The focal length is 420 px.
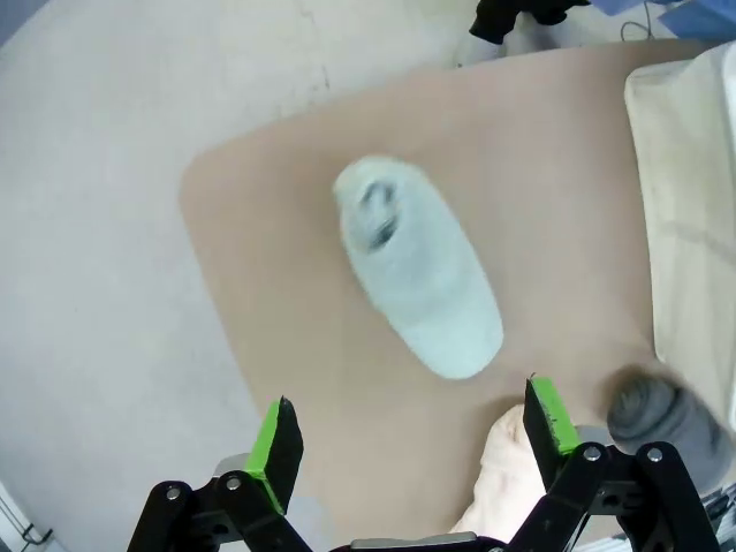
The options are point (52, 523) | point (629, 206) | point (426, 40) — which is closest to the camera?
point (629, 206)

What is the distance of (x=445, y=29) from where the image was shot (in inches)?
41.28

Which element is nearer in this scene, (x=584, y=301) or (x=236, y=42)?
(x=584, y=301)

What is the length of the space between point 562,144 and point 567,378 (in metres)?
0.218

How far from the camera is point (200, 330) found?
4.651 feet

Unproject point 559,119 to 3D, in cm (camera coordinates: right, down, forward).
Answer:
(15.7, -12.8, 30.1)

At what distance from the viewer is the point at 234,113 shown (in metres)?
1.176

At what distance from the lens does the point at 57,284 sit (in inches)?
56.59

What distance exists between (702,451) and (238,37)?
1423 mm

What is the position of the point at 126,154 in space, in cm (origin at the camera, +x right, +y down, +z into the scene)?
(-84.2, -42.4, 124.4)

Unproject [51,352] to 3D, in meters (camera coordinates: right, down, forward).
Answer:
(-1.507, 0.358, 1.558)

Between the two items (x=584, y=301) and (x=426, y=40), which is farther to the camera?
(x=426, y=40)

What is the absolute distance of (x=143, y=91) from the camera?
117.2 centimetres

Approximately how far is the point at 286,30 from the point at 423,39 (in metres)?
0.408

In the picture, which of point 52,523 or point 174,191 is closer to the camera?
point 174,191

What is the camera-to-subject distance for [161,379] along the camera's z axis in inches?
59.44

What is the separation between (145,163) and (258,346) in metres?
1.169

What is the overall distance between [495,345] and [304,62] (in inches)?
42.32

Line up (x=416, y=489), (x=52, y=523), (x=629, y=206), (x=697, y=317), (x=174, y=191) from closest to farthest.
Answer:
(x=697, y=317), (x=629, y=206), (x=416, y=489), (x=174, y=191), (x=52, y=523)

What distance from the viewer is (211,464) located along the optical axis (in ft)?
5.360

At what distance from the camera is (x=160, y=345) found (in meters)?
1.457

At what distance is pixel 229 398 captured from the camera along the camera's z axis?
150.2cm

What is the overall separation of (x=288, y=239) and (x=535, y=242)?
0.691 feet
